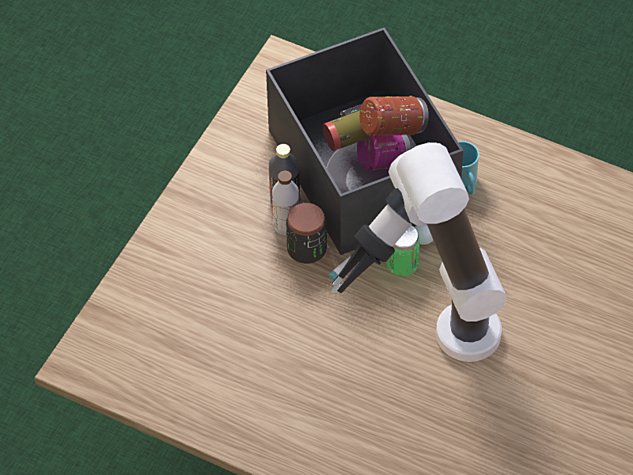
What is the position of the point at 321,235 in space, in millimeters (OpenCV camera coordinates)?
(11, -4, 4681)

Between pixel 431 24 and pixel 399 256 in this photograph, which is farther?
pixel 431 24

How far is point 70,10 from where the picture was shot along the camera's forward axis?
6.329 meters

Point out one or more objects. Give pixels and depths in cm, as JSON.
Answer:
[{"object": "bottle", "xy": [283, 200], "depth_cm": 469.2}]

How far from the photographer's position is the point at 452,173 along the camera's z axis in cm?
409.0

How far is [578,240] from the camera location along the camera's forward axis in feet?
15.679

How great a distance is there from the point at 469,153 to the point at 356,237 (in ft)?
2.163

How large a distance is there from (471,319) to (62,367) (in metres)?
0.898

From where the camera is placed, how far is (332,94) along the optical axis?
195.63 inches

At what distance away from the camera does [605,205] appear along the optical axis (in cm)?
483.6

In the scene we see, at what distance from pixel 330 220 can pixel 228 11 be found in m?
1.733

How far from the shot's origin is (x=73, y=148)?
236.98 inches

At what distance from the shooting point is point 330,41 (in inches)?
245.90

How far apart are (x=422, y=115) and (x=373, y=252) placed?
1.875ft

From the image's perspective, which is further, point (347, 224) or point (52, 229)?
point (52, 229)

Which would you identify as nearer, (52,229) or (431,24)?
(52,229)

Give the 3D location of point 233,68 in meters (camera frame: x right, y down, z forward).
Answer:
(-0.243, -0.496, 6.189)

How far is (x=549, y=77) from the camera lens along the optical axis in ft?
20.190
